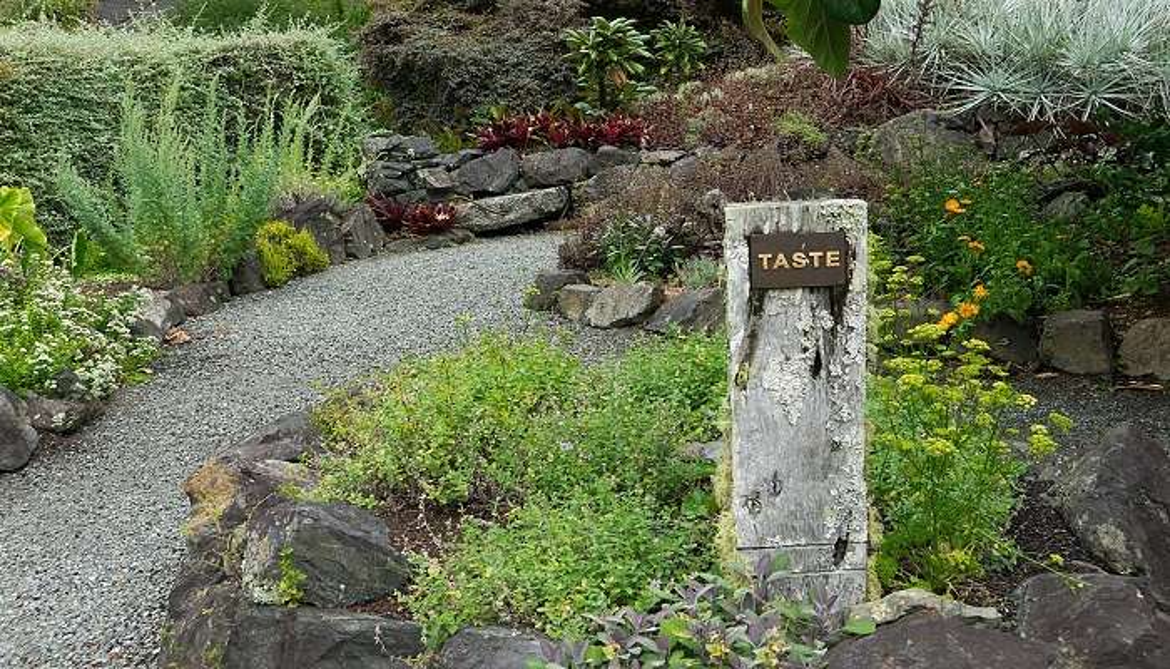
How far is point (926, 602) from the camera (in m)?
3.096
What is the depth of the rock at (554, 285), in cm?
767.6
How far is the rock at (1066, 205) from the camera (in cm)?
718.8
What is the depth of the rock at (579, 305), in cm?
747.3
